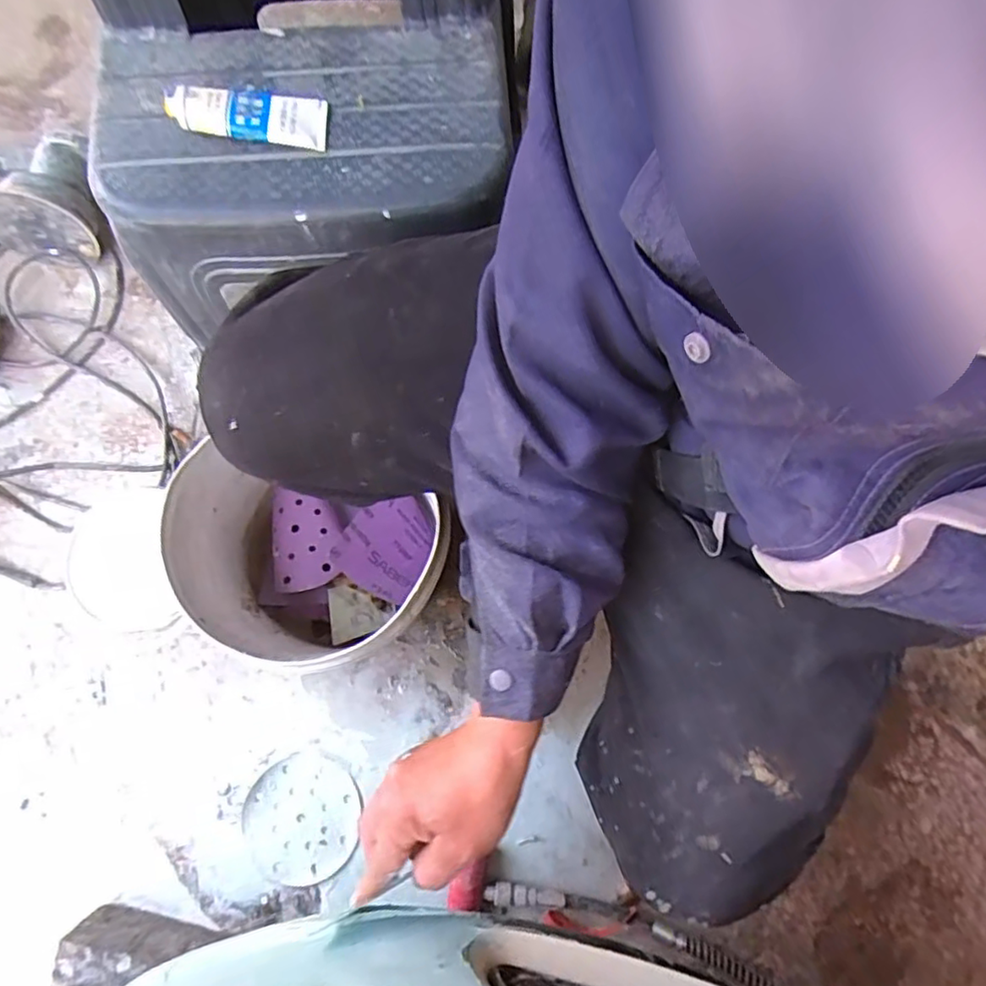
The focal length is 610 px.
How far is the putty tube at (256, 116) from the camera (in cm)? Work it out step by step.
Endpoints: (163, 102), (327, 127)
Actual size ≈ 15.5 cm
Size in the image = sqrt((327 - 163)^2 + (127 - 102)^2) = 166 px
Depth = focal length * actual size / size in the image = 610 * 15.5 / 166 = 57.0 cm
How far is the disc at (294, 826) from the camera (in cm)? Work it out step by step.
Endpoints: (308, 748), (308, 888)
Actual size ≈ 17.0 cm
Size in the image = 888 - 748 = 140 px
Depth = focal length * actual size / size in the image = 610 * 17.0 / 140 = 74.1 cm
